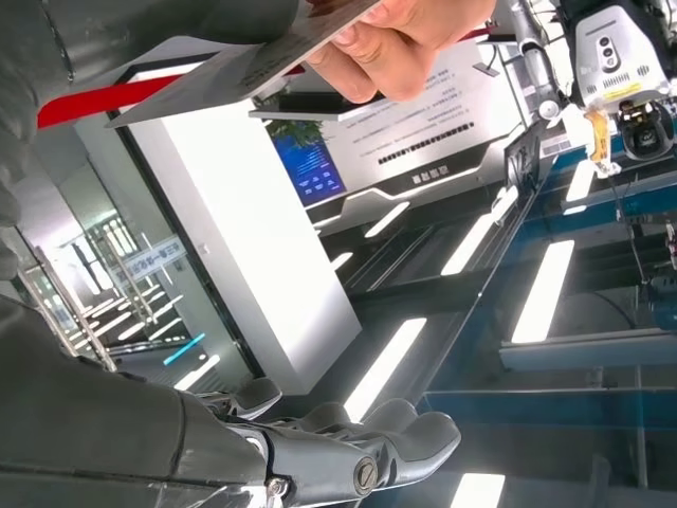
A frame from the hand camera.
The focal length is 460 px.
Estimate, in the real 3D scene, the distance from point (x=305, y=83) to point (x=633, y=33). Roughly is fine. It's about 1.2 m.
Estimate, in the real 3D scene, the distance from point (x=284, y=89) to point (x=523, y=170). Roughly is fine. It's about 3.6 m.
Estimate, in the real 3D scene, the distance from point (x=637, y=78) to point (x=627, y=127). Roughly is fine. It's about 0.3 m.
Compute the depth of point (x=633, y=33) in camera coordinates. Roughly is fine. The camera is 1.6 m from point (x=633, y=33).
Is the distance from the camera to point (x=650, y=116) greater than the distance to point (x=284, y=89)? yes
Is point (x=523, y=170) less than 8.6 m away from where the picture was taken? yes
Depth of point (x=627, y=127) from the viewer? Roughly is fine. Estimated at 1.8 m.
